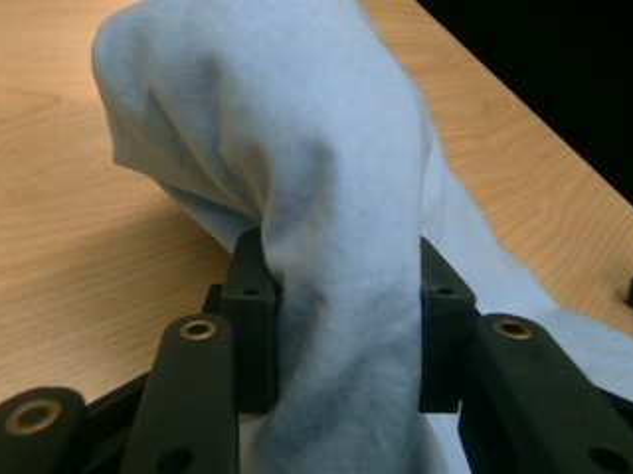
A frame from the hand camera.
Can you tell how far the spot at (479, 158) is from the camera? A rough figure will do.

0.31 meters.

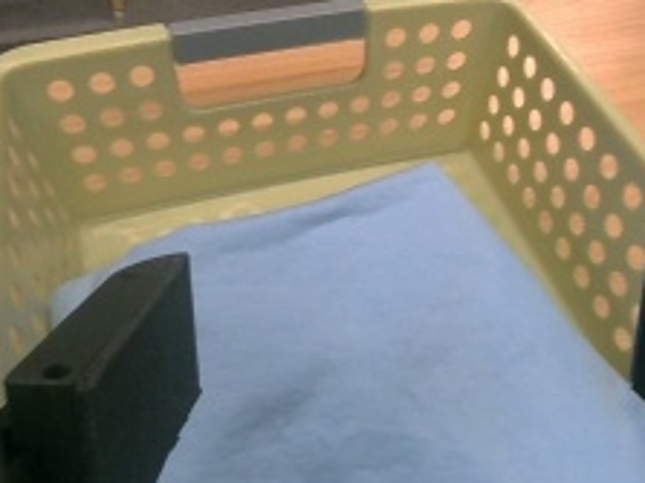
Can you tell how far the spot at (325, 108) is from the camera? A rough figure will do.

0.28 meters.

